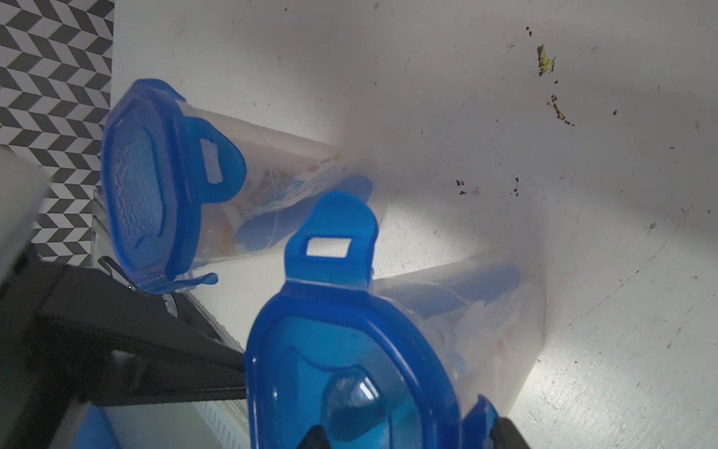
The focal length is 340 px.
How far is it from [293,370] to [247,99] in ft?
0.99

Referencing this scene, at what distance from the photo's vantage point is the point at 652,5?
0.515 feet

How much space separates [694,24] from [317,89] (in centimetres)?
23.8

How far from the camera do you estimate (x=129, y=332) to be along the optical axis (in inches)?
4.72

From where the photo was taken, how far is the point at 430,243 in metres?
0.23

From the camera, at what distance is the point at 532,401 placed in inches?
7.48

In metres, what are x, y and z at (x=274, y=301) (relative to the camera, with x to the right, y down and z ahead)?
(-0.027, 0.024, 0.112)

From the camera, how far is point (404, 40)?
0.24m

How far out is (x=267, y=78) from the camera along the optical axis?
1.103 ft

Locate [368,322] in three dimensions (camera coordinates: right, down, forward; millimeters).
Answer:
(3, 25, 90)

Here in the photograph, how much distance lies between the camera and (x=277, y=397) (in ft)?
0.40

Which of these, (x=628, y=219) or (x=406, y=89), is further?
(x=406, y=89)

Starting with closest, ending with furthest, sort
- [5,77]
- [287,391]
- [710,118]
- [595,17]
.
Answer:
[287,391] < [710,118] < [595,17] < [5,77]

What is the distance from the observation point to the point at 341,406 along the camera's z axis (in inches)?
4.15

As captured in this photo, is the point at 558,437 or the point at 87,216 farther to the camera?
the point at 87,216

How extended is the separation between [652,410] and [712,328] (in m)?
0.05

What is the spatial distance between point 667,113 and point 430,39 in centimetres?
14.0

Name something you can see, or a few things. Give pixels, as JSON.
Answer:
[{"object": "lid", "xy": [351, 352]}, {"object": "jar wall", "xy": [473, 308]}]
